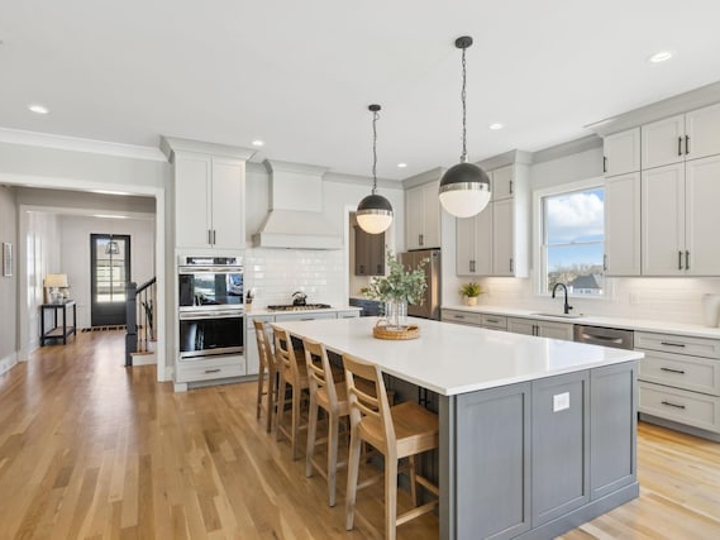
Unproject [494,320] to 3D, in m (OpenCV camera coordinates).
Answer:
(1.63, 0.61, 5.04)

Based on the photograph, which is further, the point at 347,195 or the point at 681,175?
the point at 347,195

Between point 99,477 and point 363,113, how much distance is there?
3492 millimetres

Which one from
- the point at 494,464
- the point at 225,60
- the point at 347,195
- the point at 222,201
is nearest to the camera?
the point at 494,464

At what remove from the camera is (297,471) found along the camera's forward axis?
2816 millimetres

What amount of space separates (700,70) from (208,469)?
4.49m

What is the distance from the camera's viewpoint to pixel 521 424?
1.96 metres

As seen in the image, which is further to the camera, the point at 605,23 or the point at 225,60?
the point at 225,60

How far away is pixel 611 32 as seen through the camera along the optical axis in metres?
2.52

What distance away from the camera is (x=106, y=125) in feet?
13.8

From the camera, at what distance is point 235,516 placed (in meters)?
2.30

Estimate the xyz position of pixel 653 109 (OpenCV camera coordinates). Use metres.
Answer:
(2.56, -1.40, 3.59)

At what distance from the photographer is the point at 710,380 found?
3163 mm

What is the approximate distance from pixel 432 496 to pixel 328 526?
1.93ft

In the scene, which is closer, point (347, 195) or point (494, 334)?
point (494, 334)

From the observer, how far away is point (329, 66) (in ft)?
9.84

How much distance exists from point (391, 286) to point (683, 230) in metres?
2.62

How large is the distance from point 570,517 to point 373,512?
3.34 ft

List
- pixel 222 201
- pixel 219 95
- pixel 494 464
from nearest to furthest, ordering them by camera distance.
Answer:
pixel 494 464 → pixel 219 95 → pixel 222 201

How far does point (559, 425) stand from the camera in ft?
6.86

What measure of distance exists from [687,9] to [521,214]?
10.2 feet

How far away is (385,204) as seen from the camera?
3.59m

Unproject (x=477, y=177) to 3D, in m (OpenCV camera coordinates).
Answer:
(0.75, -0.58, 2.63)
